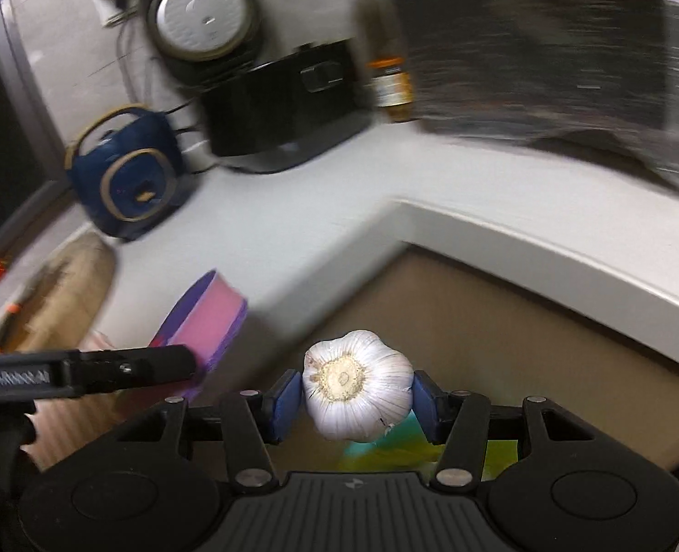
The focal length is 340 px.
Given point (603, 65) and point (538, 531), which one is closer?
point (538, 531)

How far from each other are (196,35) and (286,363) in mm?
650

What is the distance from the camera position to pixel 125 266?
499 mm

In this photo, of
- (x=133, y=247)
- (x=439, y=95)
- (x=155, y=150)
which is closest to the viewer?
(x=439, y=95)

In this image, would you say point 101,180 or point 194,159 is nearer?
point 101,180

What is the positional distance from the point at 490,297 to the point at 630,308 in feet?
0.483

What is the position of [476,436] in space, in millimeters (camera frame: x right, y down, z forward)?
(31, 36, 66)

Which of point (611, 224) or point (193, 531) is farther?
point (611, 224)

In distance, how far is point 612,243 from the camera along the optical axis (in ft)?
0.757

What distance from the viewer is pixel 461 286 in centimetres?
33.9

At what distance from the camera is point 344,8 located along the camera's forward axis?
1.689ft

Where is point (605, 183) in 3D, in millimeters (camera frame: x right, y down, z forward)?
(302, -112, 293)

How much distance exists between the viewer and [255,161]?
488mm

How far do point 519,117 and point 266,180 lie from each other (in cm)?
39.6

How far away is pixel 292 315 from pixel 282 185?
280 millimetres

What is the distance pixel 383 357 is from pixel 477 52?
1.158 ft

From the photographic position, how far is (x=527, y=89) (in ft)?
0.917

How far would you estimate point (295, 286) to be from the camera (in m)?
0.312

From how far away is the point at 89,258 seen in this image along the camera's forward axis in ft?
1.474

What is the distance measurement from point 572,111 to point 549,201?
0.102 meters

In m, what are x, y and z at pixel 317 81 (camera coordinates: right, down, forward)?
(-0.033, -0.274, 0.423)

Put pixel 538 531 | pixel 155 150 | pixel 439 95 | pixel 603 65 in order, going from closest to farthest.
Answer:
1. pixel 538 531
2. pixel 603 65
3. pixel 439 95
4. pixel 155 150

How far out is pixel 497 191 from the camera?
334 millimetres
